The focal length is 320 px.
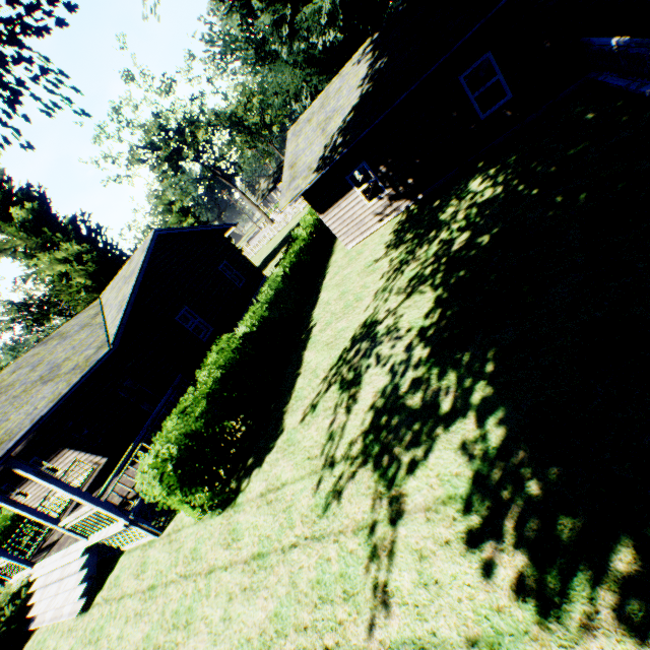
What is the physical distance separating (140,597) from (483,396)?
9404 millimetres

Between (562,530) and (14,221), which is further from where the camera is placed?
(14,221)

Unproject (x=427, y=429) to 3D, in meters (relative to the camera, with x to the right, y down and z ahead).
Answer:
(1.71, 1.75, 5.45)

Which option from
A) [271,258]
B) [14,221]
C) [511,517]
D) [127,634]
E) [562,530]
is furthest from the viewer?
[271,258]

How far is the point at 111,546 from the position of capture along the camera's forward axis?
10391mm

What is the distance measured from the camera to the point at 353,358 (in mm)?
8656

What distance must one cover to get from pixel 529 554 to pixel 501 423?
1.61m

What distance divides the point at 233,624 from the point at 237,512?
7.40 ft

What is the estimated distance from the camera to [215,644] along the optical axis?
5469mm

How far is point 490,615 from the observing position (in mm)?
3332

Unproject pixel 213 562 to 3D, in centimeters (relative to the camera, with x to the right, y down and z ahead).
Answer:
(-238, 508, 696)

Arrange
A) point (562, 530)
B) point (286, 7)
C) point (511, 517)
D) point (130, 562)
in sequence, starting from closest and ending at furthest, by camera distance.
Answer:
point (562, 530) < point (511, 517) < point (130, 562) < point (286, 7)

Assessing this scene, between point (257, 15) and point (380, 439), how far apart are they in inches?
1147

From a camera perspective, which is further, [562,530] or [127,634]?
[127,634]

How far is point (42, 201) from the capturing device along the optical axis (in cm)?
2425

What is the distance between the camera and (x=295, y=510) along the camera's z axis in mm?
6316

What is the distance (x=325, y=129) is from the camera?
13867mm

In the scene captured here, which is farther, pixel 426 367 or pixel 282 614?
pixel 426 367

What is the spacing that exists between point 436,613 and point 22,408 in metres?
11.0

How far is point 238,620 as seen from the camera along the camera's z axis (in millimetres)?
5488

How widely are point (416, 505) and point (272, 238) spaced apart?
45.9 m

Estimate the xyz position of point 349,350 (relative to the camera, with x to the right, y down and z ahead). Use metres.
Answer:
(0.69, 0.72, 9.06)

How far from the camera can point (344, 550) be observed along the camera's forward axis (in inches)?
196
